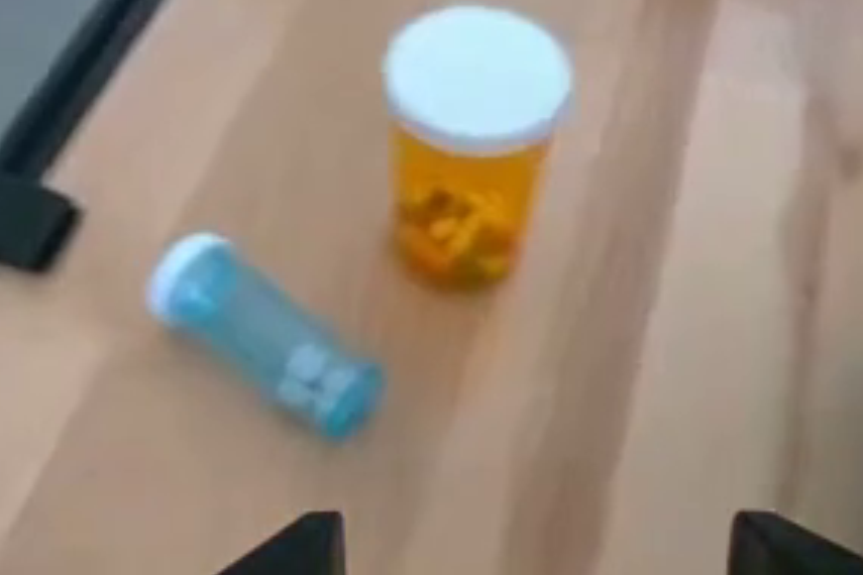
Physically, the bottle seen at x=216, y=301 is about 7 cm in length.
The Euclidean distance from the white cap seen at x=473, y=62 to the bottle seen at x=216, y=301 measures 9 cm.
From the viewpoint of this photo, the bottle seen at x=216, y=301 is 25 cm away.
Edge to edge, the bottle seen at x=216, y=301 spans 2 cm.
The physical width of the white cap seen at x=473, y=62 comes out to 4 cm.
